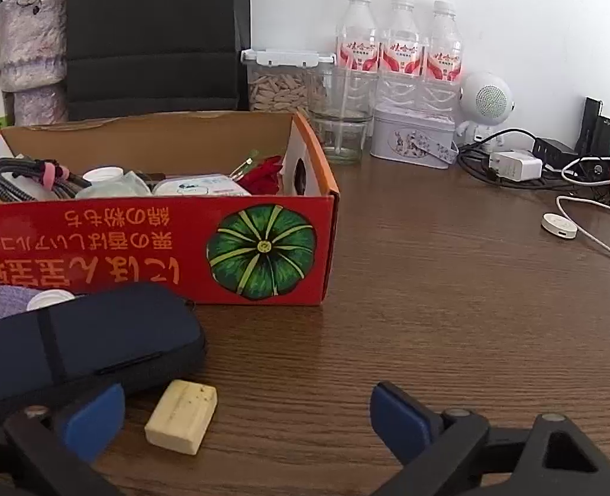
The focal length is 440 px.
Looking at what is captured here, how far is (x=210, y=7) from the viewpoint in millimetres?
488

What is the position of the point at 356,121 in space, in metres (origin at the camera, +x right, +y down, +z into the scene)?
(0.065, -0.154, 0.521)

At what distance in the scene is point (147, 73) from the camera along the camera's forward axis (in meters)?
0.533

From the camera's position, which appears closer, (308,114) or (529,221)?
(529,221)

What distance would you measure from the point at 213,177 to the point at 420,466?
271 mm

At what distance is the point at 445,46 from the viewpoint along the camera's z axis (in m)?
0.562

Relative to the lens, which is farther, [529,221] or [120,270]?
[529,221]

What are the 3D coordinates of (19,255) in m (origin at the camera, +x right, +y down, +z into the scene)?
(-0.166, 0.002, 0.219)

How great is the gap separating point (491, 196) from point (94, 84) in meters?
0.537

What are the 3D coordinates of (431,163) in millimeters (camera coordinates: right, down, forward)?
(163, -110, 544)

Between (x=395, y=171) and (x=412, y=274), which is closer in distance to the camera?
(x=412, y=274)

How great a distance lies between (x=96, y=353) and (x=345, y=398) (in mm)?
115

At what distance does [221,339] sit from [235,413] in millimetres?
52

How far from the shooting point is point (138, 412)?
17.7cm

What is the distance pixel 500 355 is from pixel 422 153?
35.9 cm

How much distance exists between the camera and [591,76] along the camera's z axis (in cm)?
59.3

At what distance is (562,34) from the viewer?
56.9 cm

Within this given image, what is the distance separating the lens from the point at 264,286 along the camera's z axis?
24.8 cm

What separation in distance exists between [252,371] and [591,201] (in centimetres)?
52.8

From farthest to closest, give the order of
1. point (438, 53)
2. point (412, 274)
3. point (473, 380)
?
point (438, 53), point (412, 274), point (473, 380)

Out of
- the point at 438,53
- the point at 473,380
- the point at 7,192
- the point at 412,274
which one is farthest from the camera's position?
the point at 438,53

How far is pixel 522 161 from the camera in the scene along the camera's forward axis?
1.702 feet

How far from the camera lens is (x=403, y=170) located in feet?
1.695
